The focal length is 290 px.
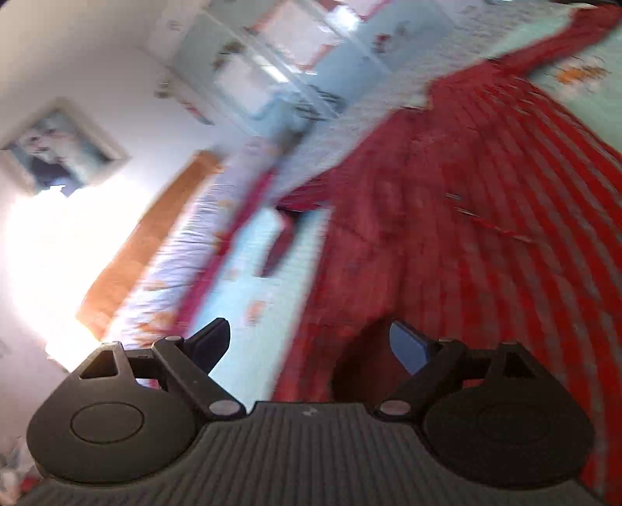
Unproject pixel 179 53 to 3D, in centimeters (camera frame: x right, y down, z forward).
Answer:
(-132.1, -201.0, 203.7)

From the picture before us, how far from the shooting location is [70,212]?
1213 mm

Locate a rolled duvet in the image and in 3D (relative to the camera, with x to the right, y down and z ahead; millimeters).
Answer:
[170, 268], at (-650, 36, 1180)

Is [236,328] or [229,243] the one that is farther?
[229,243]

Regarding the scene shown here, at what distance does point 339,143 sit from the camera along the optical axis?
3.763 ft

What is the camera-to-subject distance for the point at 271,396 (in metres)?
0.457

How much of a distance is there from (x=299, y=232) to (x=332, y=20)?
201.6 cm

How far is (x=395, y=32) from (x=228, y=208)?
1.842 meters

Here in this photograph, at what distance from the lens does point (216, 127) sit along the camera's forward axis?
2.313 metres

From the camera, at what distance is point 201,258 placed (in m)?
1.252

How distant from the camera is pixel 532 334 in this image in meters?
0.203

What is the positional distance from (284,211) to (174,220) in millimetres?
1102

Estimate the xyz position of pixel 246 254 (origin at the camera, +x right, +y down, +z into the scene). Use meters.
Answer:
(-0.274, -0.022, 1.121)

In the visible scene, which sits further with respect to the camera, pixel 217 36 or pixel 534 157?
pixel 217 36

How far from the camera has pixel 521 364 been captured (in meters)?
0.067

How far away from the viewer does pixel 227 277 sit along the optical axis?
1.144 m

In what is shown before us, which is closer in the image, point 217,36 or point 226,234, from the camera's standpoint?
point 226,234

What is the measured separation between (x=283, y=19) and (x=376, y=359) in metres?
2.561
